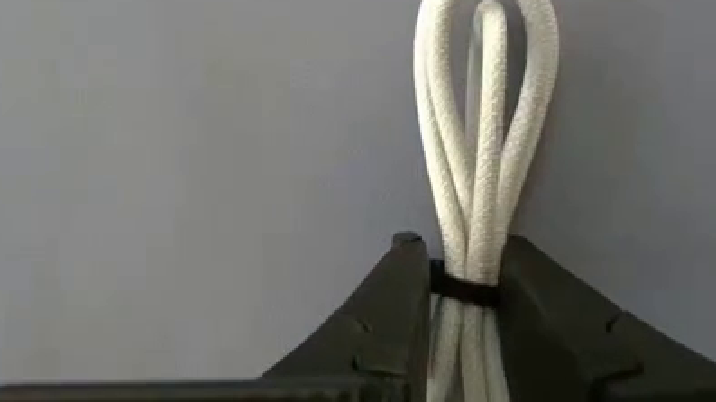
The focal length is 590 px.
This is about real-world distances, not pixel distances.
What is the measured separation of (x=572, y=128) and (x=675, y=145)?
0.022 m

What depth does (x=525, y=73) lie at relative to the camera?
117mm

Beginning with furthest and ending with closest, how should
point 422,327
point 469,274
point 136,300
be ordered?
1. point 136,300
2. point 469,274
3. point 422,327

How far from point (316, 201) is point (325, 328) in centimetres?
6.4

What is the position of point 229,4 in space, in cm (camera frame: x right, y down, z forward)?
(-3.0, -4.7, 13.8)

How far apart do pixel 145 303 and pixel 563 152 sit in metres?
0.100

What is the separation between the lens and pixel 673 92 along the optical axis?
11.9 centimetres

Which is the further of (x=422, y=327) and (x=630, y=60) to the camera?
(x=630, y=60)

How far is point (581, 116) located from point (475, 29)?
0.098ft

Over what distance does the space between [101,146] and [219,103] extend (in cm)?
3.1

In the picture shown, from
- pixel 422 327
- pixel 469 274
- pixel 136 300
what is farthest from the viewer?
pixel 136 300

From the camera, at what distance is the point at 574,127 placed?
122mm

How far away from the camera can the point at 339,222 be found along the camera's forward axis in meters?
0.131

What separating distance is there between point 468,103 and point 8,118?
11.2 centimetres

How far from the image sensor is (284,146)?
13.4 cm

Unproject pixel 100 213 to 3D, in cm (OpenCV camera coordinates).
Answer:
(-6.0, 0.3, 14.3)

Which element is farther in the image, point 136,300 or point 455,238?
point 136,300

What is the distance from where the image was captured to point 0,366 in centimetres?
14.6

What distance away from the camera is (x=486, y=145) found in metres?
0.112

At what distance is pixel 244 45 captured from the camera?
5.40 inches

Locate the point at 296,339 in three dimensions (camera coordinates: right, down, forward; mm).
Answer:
(-13, 30, 132)

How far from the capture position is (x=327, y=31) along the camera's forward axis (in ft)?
0.438
